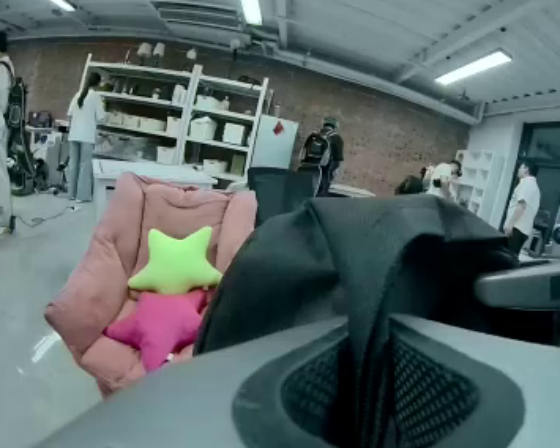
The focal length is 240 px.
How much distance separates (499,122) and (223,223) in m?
4.752

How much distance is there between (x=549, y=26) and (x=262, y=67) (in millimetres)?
3997

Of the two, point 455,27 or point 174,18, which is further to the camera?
point 174,18

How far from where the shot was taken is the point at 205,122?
3315 millimetres

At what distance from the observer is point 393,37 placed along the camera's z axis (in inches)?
91.74

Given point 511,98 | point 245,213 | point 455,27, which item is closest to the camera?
point 245,213

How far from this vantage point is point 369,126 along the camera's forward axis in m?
3.770

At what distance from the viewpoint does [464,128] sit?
11.798ft

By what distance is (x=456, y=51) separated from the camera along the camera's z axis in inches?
78.29

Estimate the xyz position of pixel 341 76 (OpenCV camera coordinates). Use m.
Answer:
(0.859, -2.383, 3.336)

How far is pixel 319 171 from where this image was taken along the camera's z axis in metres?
2.650

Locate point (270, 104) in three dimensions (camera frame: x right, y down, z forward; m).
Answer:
(-0.239, -1.938, 3.755)

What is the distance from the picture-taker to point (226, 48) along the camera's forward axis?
11.573 ft

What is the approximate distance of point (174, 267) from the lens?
3.296 feet

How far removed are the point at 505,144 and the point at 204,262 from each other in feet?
15.132

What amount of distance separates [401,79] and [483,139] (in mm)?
2067

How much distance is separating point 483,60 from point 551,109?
1942 millimetres

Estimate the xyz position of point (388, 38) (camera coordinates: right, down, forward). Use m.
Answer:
(1.285, -2.517, 2.407)

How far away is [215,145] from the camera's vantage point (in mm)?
3819

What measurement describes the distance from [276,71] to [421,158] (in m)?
3.098

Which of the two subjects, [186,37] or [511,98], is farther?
[186,37]

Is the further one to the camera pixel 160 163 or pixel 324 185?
pixel 160 163

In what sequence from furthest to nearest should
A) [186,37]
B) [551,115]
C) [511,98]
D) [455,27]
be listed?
[186,37]
[511,98]
[551,115]
[455,27]
